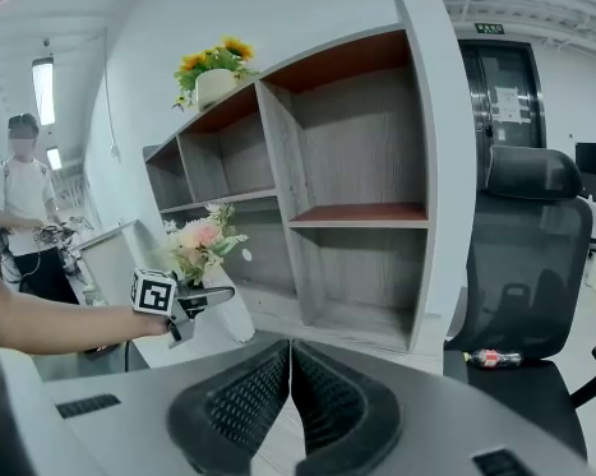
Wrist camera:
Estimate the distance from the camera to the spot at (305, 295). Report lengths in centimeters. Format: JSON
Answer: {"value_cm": 43.7}
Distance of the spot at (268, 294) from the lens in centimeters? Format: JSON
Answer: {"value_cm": 62.7}
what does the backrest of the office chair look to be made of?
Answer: black mesh fabric
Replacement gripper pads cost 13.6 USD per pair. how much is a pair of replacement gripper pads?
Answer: 13.6 USD
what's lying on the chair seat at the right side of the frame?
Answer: It's a plastic drink bottle with a red label.
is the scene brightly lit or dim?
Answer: brightly lit
